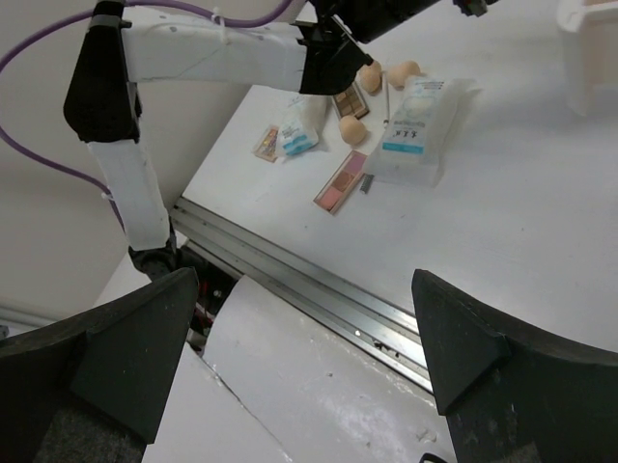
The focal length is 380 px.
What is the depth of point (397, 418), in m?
0.39
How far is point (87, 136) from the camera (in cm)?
39.3
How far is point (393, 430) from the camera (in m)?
0.39
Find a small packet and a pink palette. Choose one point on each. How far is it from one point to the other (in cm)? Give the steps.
Small packet: pixel (301, 125), depth: about 64.6 cm
Pink palette: pixel (335, 192), depth: about 58.9 cm
Offset in the image plane: about 13.1 cm
Depth offset = 64.6 - 58.9 = 5.7 cm
Distance = sqrt(offset in the image plane^2 + depth offset^2) = sqrt(13.1^2 + 5.7^2) = 14.3 cm
